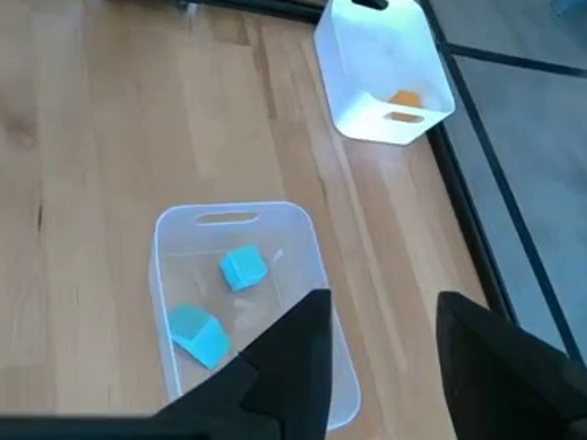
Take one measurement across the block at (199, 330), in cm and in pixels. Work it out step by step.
Physical span ≈ 3.5 cm
Edge pixels: (185, 348), (211, 315)
Apparent span = √((211 − 185)² + (348 − 315)²) = 42 px
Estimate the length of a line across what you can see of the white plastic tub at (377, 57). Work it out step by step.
Physical span ≈ 15.8 cm
Edge pixels: (324, 78), (433, 41)
Apparent span = √((433 − 324)² + (78 − 41)²) = 115 px
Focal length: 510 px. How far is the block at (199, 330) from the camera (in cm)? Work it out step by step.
Depth = focal length × physical span / apparent span = 510 × 3.5 / 42 = 42.5 cm
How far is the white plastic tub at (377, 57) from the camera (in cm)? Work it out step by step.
Depth = focal length × physical span / apparent span = 510 × 15.8 / 115 = 70.1 cm
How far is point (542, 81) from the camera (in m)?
2.757
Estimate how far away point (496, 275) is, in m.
0.645
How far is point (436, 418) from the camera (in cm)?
53.5
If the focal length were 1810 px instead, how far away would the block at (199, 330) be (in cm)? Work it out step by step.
Depth = focal length × physical span / apparent span = 1810 × 3.5 / 42 = 150.8 cm
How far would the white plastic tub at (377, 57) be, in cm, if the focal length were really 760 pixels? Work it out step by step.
Depth = focal length × physical span / apparent span = 760 × 15.8 / 115 = 104.4 cm
